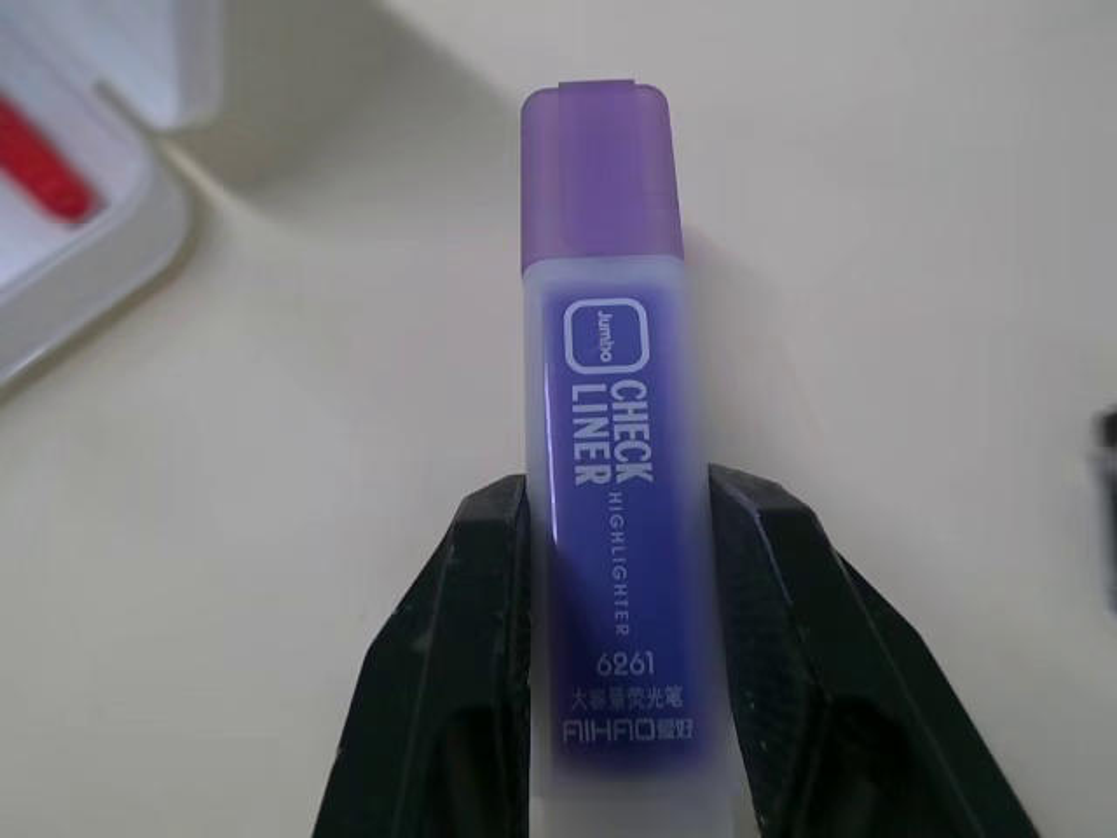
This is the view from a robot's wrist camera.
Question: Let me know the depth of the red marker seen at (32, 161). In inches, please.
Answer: The depth is 5.6 in.

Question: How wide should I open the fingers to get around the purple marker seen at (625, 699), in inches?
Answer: The purple marker seen at (625, 699): about 0.9 in.

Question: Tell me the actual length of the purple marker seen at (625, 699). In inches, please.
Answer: Around 3.8 in, longest side.

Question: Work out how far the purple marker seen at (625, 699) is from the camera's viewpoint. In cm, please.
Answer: Roughly 7.9 cm from the viewpoint.

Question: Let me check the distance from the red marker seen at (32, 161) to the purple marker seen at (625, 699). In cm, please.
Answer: My estimate is 15.8 cm.

